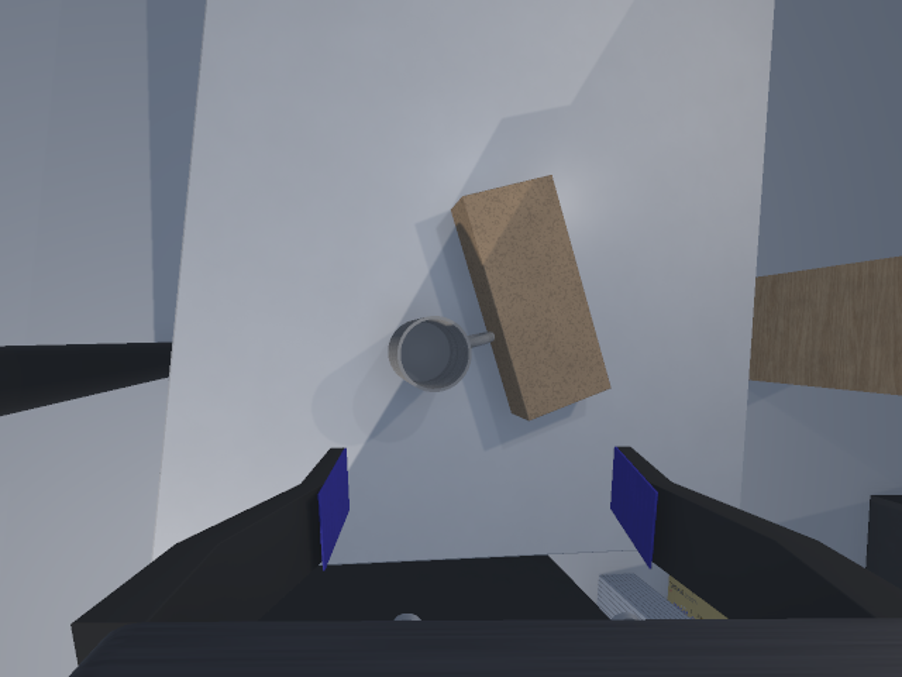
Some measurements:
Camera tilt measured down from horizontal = 75°
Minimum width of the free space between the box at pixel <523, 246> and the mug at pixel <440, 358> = 0.9cm
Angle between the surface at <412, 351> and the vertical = 90°
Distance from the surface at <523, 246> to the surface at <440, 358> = 15.2cm
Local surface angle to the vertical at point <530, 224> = 90°
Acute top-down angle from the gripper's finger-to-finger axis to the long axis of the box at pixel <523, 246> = 73°
